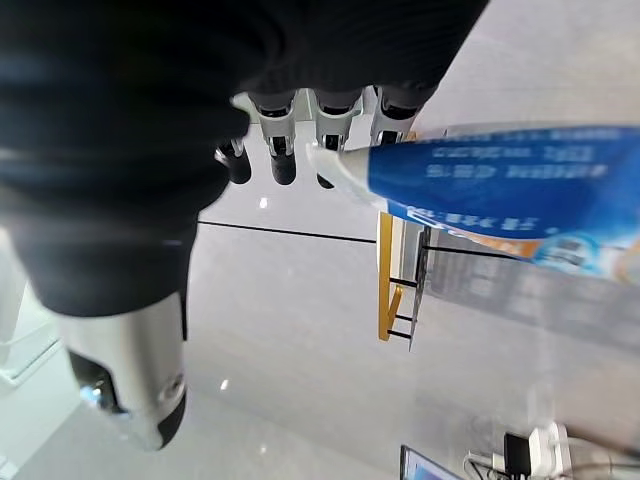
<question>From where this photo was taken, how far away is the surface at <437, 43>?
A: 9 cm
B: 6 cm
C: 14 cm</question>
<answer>A</answer>
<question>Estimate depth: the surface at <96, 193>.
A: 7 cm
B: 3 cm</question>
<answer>A</answer>
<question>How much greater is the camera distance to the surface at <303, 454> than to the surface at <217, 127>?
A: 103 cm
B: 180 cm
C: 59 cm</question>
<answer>A</answer>
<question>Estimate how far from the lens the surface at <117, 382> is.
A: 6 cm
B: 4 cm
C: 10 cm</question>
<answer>C</answer>
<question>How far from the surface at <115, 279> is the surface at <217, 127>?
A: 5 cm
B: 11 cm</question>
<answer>A</answer>
